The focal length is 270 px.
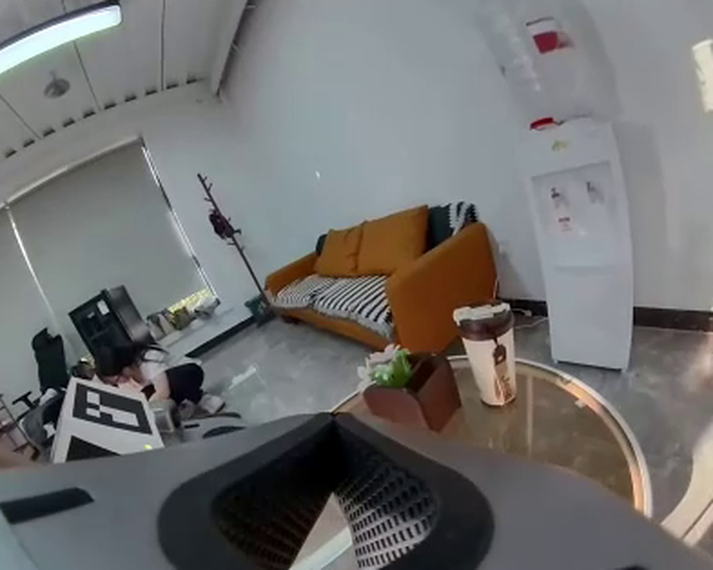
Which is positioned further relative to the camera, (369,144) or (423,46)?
(369,144)

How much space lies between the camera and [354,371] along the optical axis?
154.7 cm

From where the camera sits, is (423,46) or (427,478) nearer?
(427,478)

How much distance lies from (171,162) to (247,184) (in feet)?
2.964

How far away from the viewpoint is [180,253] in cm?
270.6

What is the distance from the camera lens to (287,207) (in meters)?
2.730

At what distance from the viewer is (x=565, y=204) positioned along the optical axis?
2.350 feet

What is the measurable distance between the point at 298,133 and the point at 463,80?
1434mm

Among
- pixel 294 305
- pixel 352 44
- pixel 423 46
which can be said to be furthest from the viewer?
pixel 294 305

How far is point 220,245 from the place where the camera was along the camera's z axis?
9.405 ft

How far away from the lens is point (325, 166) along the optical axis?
1982 mm

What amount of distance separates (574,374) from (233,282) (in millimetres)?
3095

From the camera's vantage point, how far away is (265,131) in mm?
2347

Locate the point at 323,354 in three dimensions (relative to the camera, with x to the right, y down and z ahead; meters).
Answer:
(-0.224, 0.484, 1.848)

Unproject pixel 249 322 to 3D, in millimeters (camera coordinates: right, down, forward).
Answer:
(-1245, 437, 3032)

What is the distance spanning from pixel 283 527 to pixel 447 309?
117.5 cm

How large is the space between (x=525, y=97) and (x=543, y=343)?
3.291ft

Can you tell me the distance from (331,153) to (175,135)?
2.069m

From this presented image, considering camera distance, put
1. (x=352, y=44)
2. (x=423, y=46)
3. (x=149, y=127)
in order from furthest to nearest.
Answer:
(x=149, y=127) → (x=352, y=44) → (x=423, y=46)

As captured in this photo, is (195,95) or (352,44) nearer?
(352,44)

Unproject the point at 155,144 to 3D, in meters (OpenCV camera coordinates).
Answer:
(-2.200, -1.560, 2.375)

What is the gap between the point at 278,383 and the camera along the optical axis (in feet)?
5.598

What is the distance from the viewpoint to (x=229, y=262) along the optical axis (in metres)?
2.928
